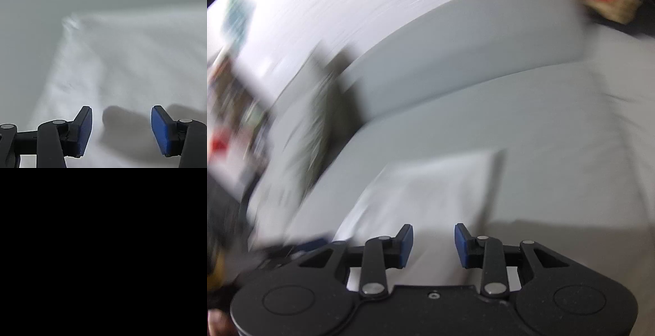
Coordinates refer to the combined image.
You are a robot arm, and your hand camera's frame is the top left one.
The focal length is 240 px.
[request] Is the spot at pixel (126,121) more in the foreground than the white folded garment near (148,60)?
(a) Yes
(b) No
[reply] a
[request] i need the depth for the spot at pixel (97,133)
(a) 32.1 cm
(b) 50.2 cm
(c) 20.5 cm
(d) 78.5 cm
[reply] c
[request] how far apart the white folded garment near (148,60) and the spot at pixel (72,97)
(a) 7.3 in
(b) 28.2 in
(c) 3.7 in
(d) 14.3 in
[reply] c
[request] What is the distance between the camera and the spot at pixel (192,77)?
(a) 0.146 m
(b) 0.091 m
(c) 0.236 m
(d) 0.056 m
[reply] c
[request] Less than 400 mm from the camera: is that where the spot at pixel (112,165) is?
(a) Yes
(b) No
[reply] a
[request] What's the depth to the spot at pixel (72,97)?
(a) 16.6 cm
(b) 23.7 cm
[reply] b
